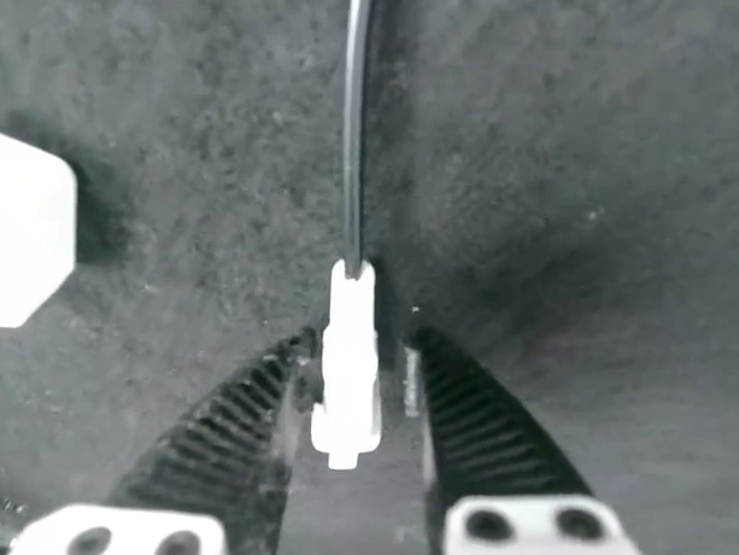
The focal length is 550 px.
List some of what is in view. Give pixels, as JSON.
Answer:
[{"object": "black cable", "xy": [358, 124]}]

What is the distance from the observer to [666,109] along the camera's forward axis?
0.271 ft

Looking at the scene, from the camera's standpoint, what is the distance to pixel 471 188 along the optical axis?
0.095 meters

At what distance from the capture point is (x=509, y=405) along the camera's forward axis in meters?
0.101

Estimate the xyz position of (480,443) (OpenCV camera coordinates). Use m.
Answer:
(0.019, 0.028, 0.093)

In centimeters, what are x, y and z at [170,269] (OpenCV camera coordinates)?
(-4.2, -0.2, 11.6)

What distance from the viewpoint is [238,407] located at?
10.2 cm

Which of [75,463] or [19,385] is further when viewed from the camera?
[75,463]

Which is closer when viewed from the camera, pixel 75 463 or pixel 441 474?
pixel 441 474

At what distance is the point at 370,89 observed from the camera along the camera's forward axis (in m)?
0.086

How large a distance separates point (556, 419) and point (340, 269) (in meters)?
0.066

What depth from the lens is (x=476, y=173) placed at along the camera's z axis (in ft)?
0.305

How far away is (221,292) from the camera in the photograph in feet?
0.387

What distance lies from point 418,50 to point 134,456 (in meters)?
0.146

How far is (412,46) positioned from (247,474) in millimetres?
71

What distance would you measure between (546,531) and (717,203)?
0.060m

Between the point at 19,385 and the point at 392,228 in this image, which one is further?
the point at 19,385

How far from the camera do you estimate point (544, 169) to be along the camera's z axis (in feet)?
0.298
